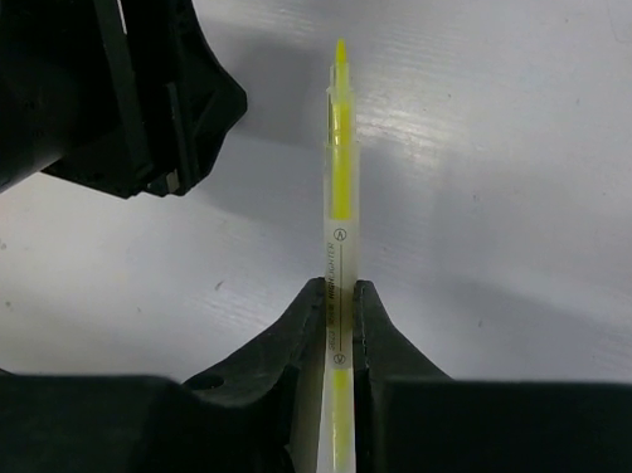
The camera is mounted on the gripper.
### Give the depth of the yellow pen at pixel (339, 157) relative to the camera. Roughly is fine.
13cm

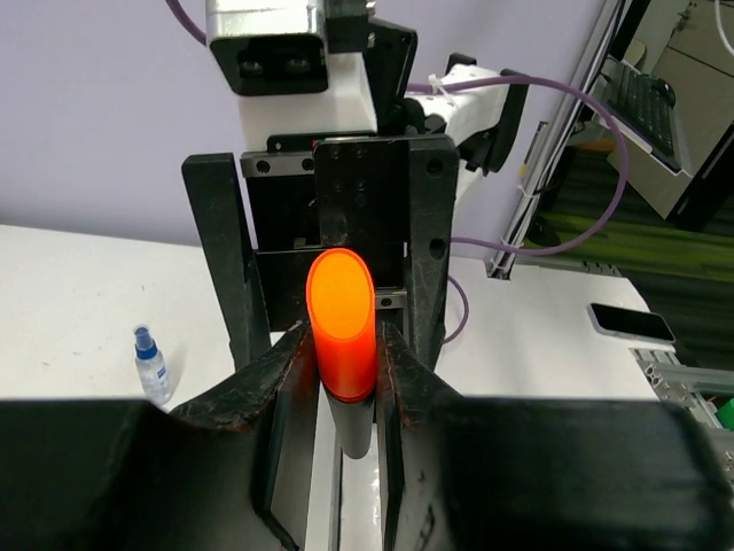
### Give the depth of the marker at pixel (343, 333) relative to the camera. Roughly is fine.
11cm

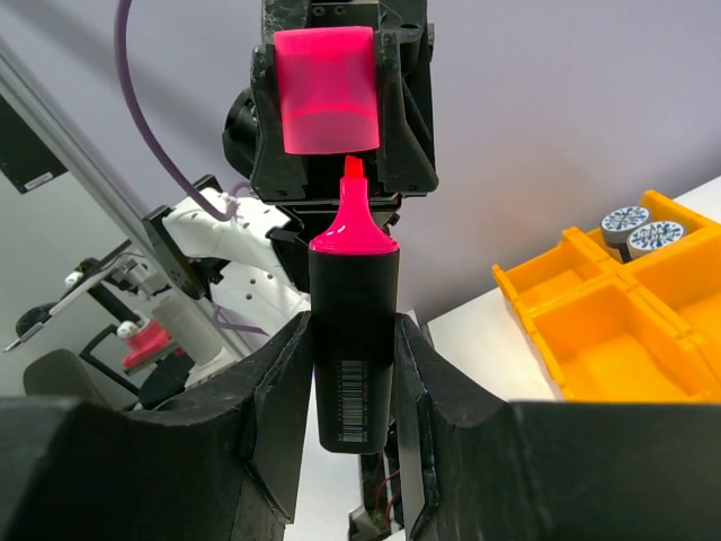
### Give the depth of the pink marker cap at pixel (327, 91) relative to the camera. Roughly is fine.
12cm

